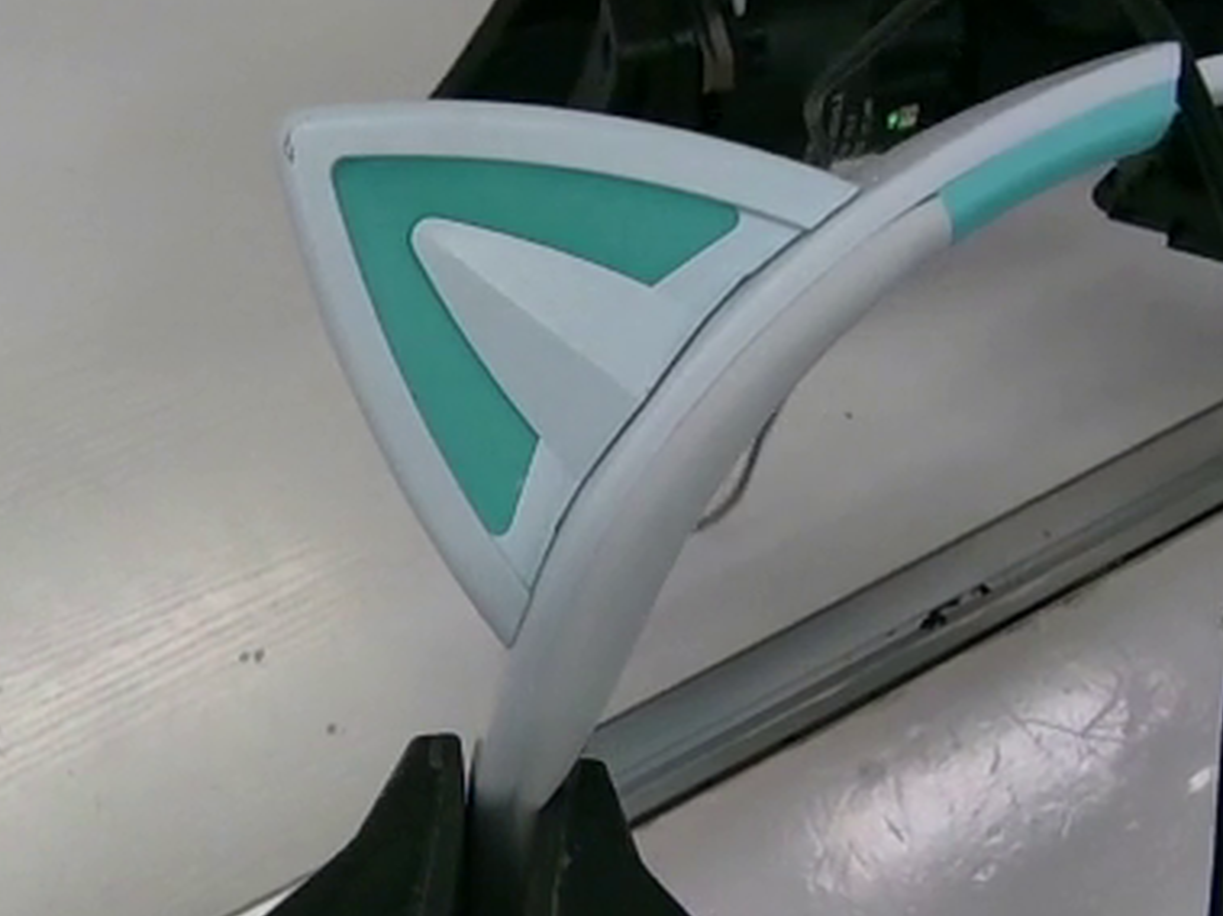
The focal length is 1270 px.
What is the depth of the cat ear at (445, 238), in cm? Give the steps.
Actual span ≈ 4.0 cm
Endpoints: (292, 122), (646, 392)
Span in the image = √((646 - 292)² + (392 - 122)²) = 445 px
Distance from the camera = focal length · actual span / span in the image = 1270 · 4.0 / 445 = 11.4 cm
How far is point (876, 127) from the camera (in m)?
0.309
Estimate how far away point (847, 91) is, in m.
0.299
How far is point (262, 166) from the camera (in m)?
0.488
